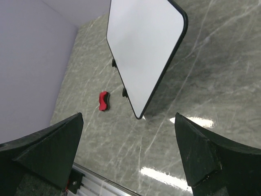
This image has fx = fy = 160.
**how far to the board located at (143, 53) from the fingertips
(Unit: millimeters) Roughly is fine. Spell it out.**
Two hundred sixty-nine millimetres

